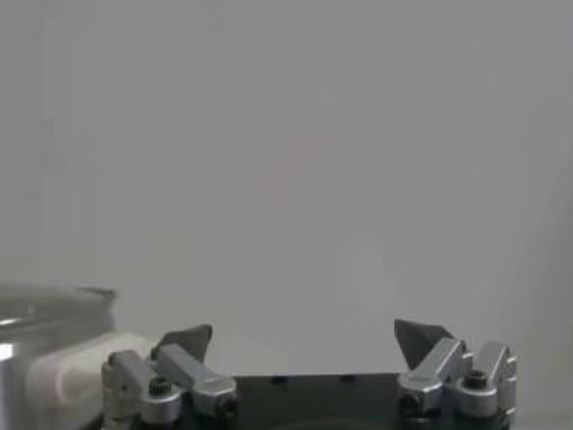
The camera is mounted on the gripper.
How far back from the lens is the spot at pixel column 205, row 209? 60.1 cm
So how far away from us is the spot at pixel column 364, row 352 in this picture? 58.3 cm
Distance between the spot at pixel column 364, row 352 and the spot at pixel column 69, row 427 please 39.7 cm
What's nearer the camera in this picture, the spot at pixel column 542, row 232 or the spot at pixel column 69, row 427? The spot at pixel column 69, row 427
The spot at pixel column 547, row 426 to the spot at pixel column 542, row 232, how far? 23.4 cm
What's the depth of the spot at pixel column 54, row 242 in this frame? 59.3 cm
